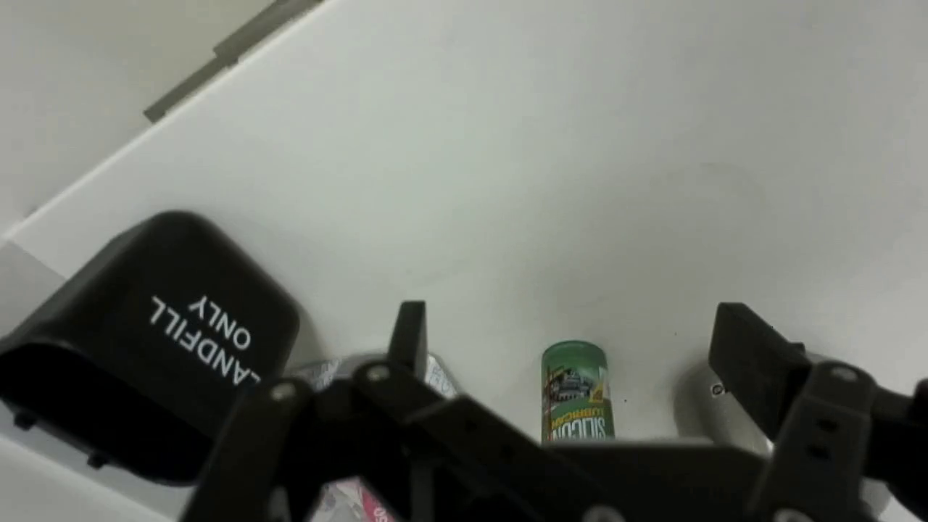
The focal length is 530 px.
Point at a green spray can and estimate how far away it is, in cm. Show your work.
Location: (575, 370)
Opposite edges: (542, 392), (608, 388)
Apparent span = √((608 − 542)² + (392 − 388)²) = 66 px
True span ≈ 6.2 cm
Distance = focal length × true span ÷ apparent span = 530 × 6.2 ÷ 66 = 49.8 cm
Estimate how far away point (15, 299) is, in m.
0.489
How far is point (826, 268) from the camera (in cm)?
43.9
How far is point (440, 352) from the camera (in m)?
0.558
